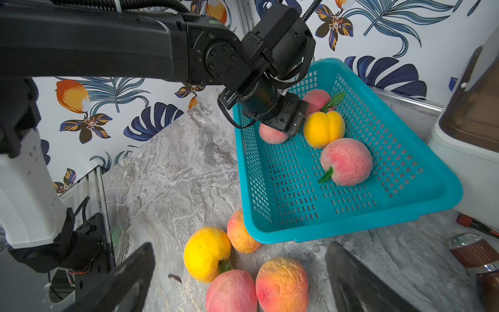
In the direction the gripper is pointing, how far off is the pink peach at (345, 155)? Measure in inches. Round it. Around 8 inches to go.
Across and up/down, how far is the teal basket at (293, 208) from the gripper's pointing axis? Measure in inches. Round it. The gripper should go 4 inches right and 6 inches down.
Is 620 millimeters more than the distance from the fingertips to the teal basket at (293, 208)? Yes.
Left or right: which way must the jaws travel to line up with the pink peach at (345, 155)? Easy: right.
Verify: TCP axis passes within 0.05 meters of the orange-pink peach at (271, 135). No.
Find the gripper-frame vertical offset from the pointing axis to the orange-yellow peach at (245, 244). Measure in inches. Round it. Move the gripper 6 inches down.
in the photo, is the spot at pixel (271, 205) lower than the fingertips No.
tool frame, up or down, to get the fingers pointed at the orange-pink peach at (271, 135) It's down in the gripper's frame.
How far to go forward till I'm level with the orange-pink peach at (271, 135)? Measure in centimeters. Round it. The orange-pink peach at (271, 135) is 30 centimeters ahead.
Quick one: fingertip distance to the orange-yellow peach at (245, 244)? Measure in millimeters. 205 millimeters.
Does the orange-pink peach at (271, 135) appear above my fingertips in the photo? Yes.
